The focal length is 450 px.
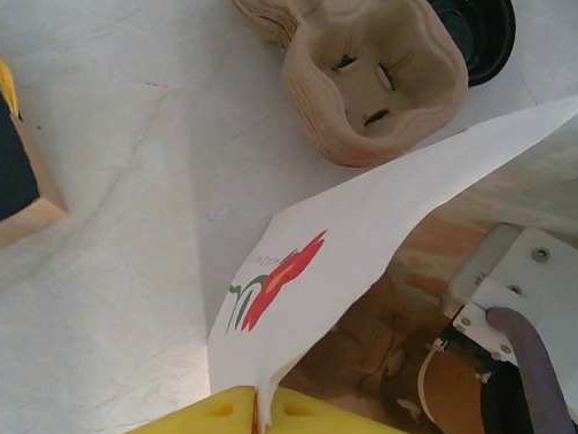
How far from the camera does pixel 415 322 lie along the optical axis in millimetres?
317

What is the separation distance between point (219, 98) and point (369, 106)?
4.55 inches

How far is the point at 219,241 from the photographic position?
337 mm

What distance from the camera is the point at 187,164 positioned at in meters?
0.34

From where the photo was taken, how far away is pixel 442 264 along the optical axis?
0.842 feet

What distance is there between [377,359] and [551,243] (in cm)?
17.3

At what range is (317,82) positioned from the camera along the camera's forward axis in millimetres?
285

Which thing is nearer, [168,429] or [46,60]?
[168,429]

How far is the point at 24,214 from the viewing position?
268mm

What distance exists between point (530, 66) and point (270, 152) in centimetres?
25.2

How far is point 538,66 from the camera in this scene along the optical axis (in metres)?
0.42

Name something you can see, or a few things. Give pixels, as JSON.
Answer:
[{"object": "paper bag", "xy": [352, 250]}]

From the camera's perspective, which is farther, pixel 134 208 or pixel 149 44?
pixel 149 44

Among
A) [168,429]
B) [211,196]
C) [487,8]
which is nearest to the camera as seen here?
[168,429]

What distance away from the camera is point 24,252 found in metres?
0.31

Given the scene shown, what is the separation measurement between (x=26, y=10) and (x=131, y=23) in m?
0.08

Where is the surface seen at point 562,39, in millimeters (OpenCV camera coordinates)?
(247, -160, 433)

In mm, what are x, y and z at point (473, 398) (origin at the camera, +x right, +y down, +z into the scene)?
(93, 92, 229)
